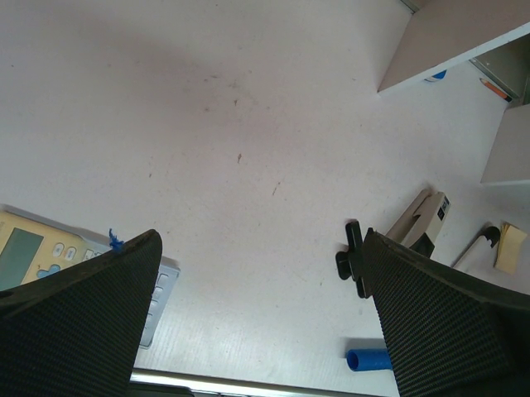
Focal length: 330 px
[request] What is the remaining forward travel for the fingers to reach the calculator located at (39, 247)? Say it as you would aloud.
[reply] six centimetres
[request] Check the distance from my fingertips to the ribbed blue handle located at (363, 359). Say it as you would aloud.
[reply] thirty-two centimetres
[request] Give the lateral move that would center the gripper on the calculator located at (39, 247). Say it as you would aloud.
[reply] left nineteen centimetres
